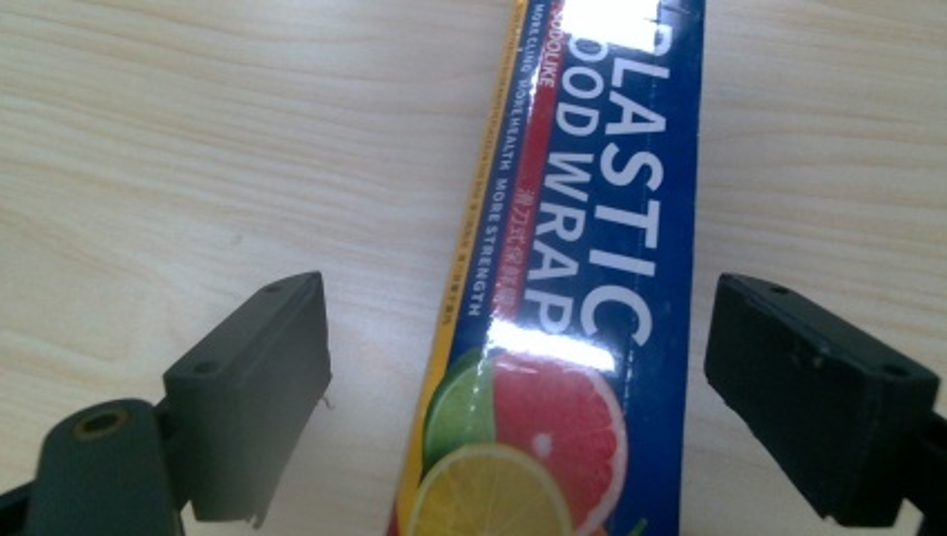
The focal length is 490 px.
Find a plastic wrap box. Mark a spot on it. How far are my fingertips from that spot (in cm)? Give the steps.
Where the fingertips would meet: pixel (511, 295), depth ≈ 11.2 cm
Plastic wrap box: pixel (579, 257), depth ≈ 9.8 cm
Ahead = object depth − fingertip depth = 9.8 − 11.2 = -1.4 cm
Right of the fingertips ≈ 1.3 cm
Down from the fingertips ≈ -0.8 cm
Straight-line distance = √(ahead² + right² + down²) = √((-1.4)² + 1.3² + (-0.8)²) = 2.1 cm
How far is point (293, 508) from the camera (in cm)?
13.4
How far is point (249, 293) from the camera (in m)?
0.157
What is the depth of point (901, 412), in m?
0.062
